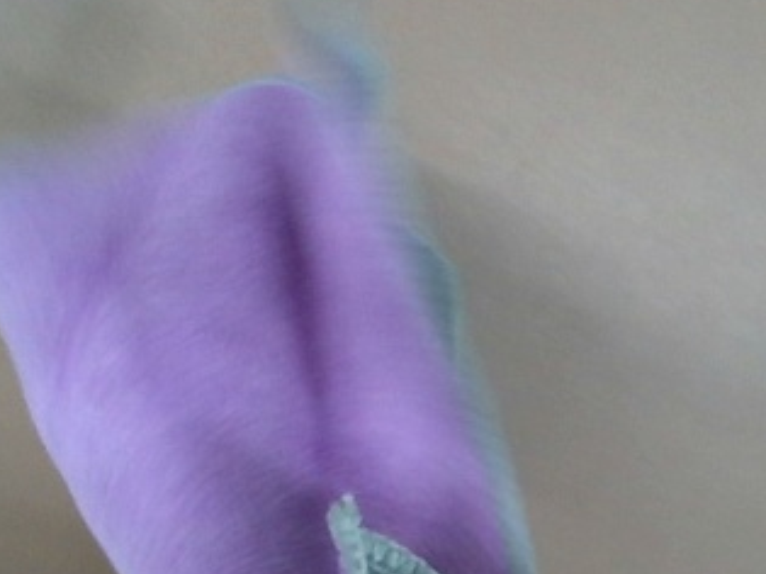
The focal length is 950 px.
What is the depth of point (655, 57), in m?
0.450
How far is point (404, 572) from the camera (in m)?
0.155
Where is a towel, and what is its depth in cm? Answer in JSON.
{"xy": [249, 378], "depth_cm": 19.7}
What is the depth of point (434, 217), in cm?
44.8
